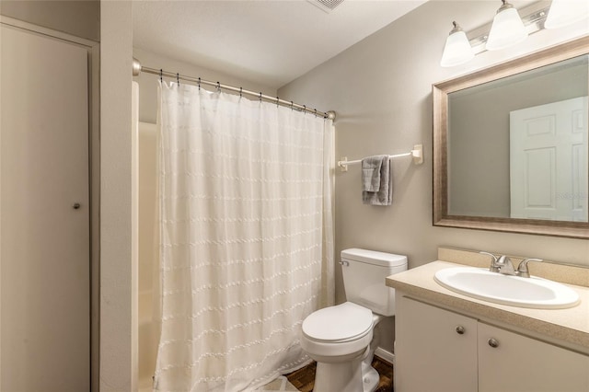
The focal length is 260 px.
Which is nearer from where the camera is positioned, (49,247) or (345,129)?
(49,247)

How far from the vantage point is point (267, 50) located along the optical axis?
2150 millimetres

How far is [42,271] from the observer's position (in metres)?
1.19

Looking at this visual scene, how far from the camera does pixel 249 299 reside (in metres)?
1.73

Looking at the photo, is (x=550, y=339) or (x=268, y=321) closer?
(x=550, y=339)

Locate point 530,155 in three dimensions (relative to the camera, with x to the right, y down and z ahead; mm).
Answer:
(1171, -203, 1282)

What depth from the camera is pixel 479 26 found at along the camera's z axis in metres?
1.42

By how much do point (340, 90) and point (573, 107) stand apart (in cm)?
146

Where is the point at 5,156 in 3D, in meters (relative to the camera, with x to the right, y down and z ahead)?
(-1.24, -0.17, 1.11)

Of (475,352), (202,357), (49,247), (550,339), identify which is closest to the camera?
(550,339)

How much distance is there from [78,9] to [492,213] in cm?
244

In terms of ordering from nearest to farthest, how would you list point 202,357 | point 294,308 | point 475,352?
point 475,352 → point 202,357 → point 294,308

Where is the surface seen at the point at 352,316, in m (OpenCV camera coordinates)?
(0.36, 0.74, 1.59)

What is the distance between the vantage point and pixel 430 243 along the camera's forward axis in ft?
5.37

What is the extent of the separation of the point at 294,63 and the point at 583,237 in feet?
7.39

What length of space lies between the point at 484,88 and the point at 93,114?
2.04 metres

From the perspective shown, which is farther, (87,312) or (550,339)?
(87,312)

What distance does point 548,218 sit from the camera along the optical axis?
1.21m

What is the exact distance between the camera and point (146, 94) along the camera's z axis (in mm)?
2104

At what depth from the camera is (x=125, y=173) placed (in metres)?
0.94

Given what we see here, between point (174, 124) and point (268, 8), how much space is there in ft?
3.22

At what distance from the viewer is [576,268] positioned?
112cm

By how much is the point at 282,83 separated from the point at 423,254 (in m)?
2.16
